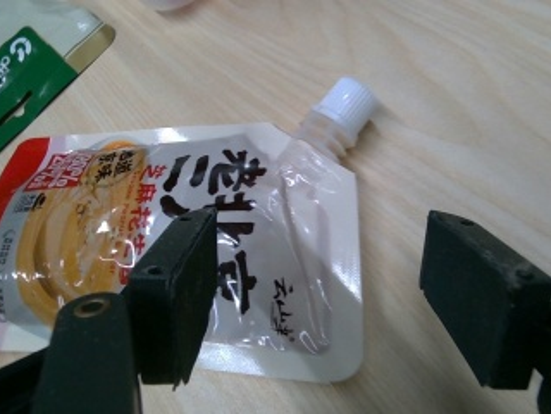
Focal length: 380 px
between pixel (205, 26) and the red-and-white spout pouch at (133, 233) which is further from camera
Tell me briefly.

Depth comparison of pixel (205, 26) and the red-and-white spout pouch at (133, 233): the farther is pixel (205, 26).

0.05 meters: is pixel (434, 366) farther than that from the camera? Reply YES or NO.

YES

